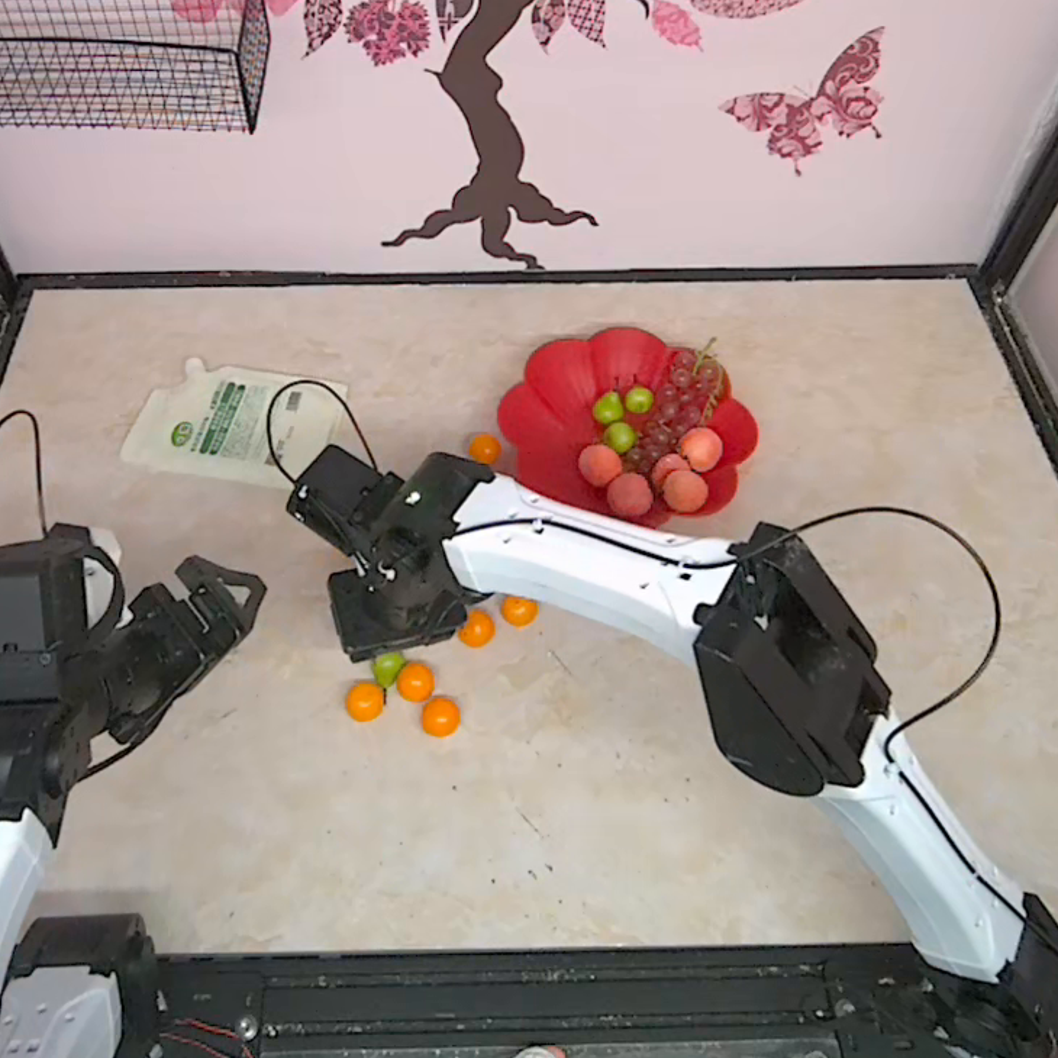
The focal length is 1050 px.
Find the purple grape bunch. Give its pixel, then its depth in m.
(694, 383), 1.058 m
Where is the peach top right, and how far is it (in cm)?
(702, 448), 102.8 cm
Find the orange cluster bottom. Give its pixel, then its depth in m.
(439, 715), 0.884 m
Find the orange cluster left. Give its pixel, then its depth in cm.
(365, 702), 89.1 cm
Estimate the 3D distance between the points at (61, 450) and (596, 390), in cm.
56.3
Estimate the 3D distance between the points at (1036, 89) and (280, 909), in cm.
108.7
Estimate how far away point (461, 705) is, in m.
0.911
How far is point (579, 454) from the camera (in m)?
1.035
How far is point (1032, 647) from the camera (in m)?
0.947
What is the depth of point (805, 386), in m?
1.132
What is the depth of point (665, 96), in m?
1.103
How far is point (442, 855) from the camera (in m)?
0.833
